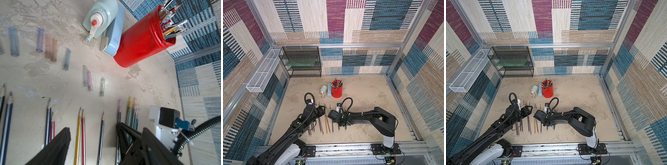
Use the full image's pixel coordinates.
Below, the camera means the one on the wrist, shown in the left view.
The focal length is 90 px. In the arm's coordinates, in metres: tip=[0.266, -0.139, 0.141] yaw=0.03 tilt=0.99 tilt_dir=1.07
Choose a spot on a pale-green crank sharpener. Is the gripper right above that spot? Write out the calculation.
Pale-green crank sharpener: at (103, 15)
Spot straight below the gripper: (68, 123)
Offset right in the picture ≈ 0.024 m
Offset up in the picture ≈ 0.217 m
Picture right, in the arm's axes = (cos(yaw), sin(yaw)) = (cos(0.03), sin(0.03)) = (1.000, 0.030)
Picture up, in the arm's axes = (-sin(yaw), cos(yaw)) = (-0.030, 1.000)
Move = offset right · picture right + offset up · picture up = 0.024 · (1.000, 0.030) + 0.217 · (-0.030, 1.000) = (0.017, 0.218) m
New position = tip + move = (0.266, -0.139) + (0.017, 0.218) = (0.283, 0.079) m
Distance to move = √(0.017² + 0.218²) = 0.219 m
Lined up (within 0.02 m)? 0.219 ≥ 0.02, so no
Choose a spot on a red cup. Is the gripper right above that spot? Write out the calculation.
Red cup: at (140, 47)
Spot straight below the gripper: (68, 123)
Offset right in the picture ≈ 0.133 m
Offset up in the picture ≈ 0.176 m
Picture right, in the arm's axes = (cos(yaw), sin(yaw)) = (cos(0.03), sin(0.03)) = (1.000, 0.030)
Picture up, in the arm's axes = (-sin(yaw), cos(yaw)) = (-0.030, 1.000)
Move = offset right · picture right + offset up · picture up = 0.133 · (1.000, 0.030) + 0.176 · (-0.030, 1.000) = (0.128, 0.180) m
New position = tip + move = (0.266, -0.139) + (0.128, 0.180) = (0.394, 0.041) m
Distance to move = √(0.128² + 0.180²) = 0.221 m
Lined up (within 0.02 m)? 0.221 ≥ 0.02, so no
